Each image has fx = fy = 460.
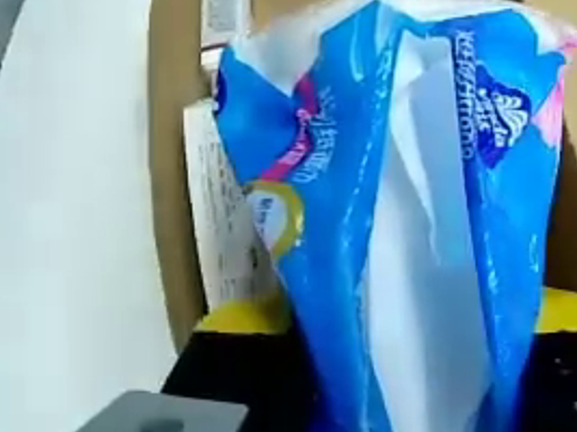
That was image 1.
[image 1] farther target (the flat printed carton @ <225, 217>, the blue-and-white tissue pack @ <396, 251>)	the flat printed carton
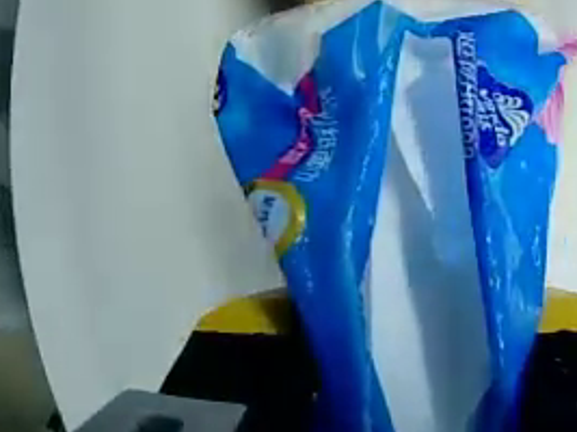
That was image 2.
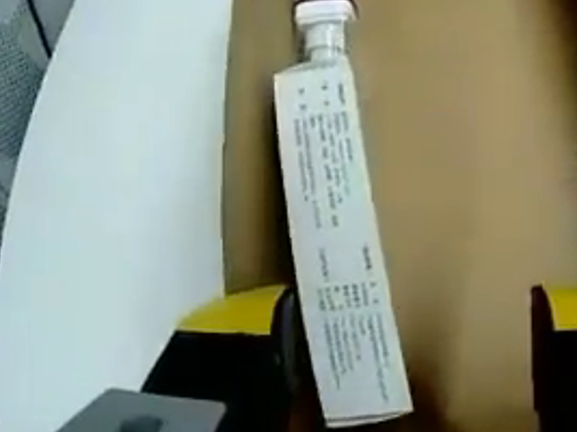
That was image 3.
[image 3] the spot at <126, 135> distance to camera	24 centimetres
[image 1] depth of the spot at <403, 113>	8 centimetres
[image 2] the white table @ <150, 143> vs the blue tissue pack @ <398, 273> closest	the blue tissue pack
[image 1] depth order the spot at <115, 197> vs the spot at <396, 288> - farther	the spot at <115, 197>
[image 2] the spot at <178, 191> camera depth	27 centimetres
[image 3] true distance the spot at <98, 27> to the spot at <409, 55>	20 centimetres
